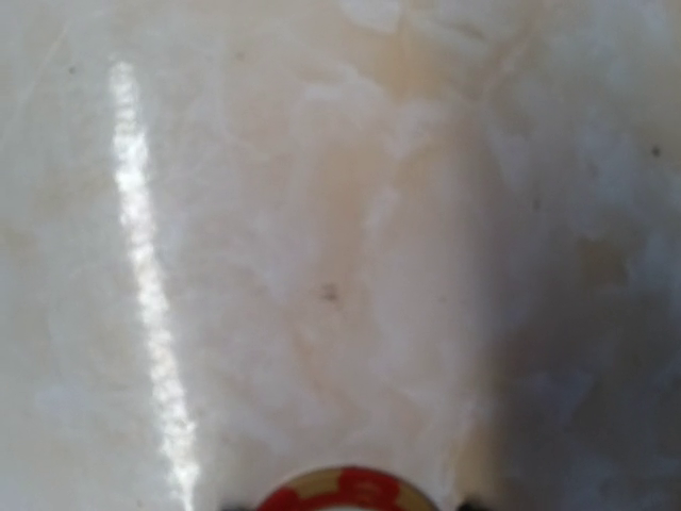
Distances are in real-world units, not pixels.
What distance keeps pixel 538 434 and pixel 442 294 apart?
33 millimetres

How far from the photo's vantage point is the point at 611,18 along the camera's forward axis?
0.095m

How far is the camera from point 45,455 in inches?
3.74

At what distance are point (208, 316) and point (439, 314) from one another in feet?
0.135

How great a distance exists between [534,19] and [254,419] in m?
0.091

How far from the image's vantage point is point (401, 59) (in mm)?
95

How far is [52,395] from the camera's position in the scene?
0.095m

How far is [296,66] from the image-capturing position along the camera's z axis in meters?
0.095

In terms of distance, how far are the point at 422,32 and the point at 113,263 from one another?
7.1 cm

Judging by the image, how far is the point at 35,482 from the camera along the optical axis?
9.5 centimetres

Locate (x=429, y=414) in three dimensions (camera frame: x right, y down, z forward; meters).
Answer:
(0.017, 0.029, 0.095)

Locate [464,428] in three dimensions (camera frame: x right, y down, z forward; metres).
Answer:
(0.023, 0.031, 0.095)

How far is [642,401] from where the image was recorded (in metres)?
0.095

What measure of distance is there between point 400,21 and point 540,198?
41 mm

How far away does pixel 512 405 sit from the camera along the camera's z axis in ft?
0.311

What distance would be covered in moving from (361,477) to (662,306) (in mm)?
66

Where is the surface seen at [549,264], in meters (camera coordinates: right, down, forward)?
(0.039, 0.002, 0.095)

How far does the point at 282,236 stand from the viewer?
3.74 inches
